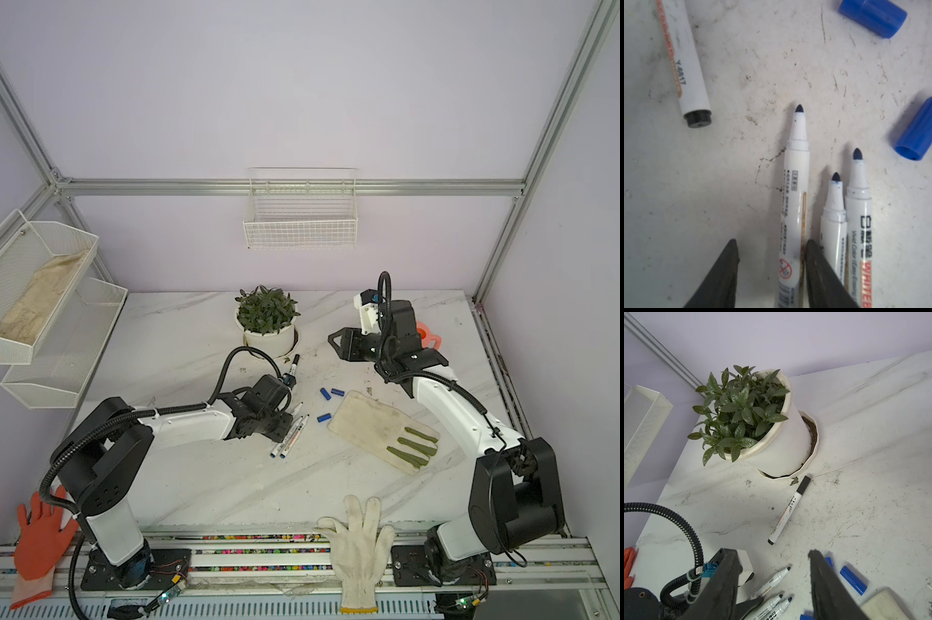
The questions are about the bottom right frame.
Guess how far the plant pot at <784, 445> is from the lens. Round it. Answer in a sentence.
The distance from the camera to the plant pot at <784, 445> is 28 cm.
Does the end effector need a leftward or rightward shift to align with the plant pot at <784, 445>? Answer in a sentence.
To line up with the plant pot at <784, 445>, the gripper must shift right.
